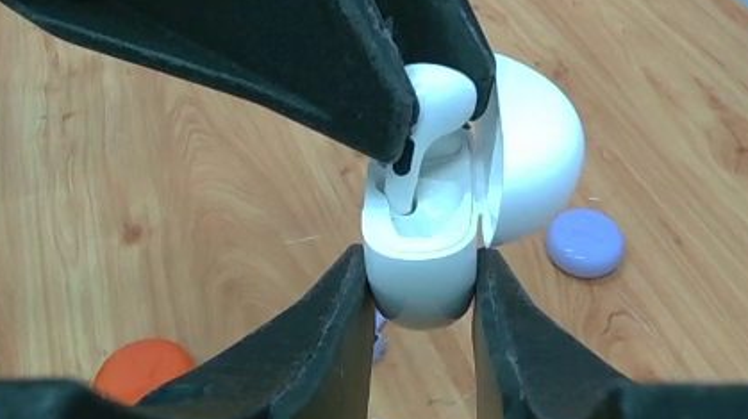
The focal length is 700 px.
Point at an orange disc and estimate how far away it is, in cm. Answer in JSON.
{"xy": [145, 364], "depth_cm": 34.8}
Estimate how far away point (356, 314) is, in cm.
11.3
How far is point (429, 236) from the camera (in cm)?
11.8
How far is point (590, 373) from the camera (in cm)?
8.1
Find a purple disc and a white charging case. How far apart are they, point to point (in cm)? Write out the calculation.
Purple disc: at (586, 239), depth: about 43.3 cm
White charging case: at (493, 179), depth: about 11.6 cm
Gap in the image plane: about 8.5 cm
Depth gap = 43.3 - 11.6 = 31.7 cm
Distance = sqrt(gap in the image plane^2 + depth gap^2) = sqrt(8.5^2 + 31.7^2) = 32.8 cm
